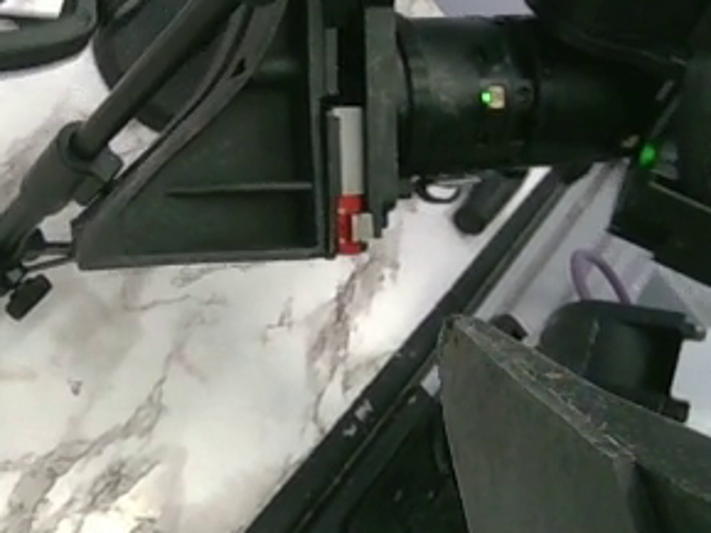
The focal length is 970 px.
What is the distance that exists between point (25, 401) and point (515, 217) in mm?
377

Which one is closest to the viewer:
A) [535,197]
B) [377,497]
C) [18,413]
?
[18,413]

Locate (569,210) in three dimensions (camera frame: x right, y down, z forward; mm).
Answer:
(150, -42, 722)

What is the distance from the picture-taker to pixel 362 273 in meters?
0.581

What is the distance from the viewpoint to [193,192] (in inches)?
12.06

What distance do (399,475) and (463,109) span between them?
27.0 centimetres

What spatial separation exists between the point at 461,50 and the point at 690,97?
0.235 ft

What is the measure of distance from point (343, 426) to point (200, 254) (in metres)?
0.243

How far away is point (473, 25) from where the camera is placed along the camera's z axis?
1.107 ft

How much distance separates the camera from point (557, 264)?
694 mm

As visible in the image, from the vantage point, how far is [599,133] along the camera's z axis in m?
0.351

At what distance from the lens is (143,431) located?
1.506 ft

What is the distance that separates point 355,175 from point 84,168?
8.8cm

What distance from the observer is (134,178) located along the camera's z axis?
30.1 centimetres

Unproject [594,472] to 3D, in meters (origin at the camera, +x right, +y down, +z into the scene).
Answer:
(0.023, 0.020, 0.099)

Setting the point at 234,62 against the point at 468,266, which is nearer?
the point at 234,62

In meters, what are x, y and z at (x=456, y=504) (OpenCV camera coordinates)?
(0.053, 0.131, 0.554)

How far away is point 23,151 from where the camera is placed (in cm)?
46.7

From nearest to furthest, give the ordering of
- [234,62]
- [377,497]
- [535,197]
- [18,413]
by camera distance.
1. [234,62]
2. [18,413]
3. [377,497]
4. [535,197]

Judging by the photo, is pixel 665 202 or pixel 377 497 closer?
pixel 665 202

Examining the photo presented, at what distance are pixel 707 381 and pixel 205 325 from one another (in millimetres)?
236

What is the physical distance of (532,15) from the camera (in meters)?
0.347

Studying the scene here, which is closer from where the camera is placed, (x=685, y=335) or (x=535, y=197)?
(x=685, y=335)
